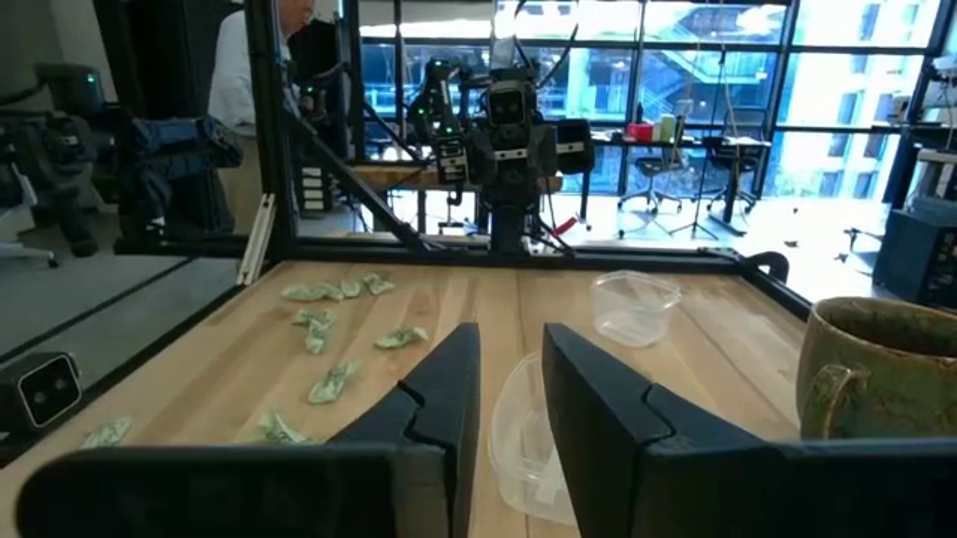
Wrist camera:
Q: distance left right from fingers to the brown mug? Use cm. Digits only. Count right as positive.
A: +23.5
Q: By how much should the gripper move forward to bring its tips level with the brown mug? Use cm. Digits only.
A: 16.3
Q: In the gripper's own coordinates, how far up or down is the brown mug from its approach axis? Use cm. Digits only. Use signs: + is down.
A: +9.6
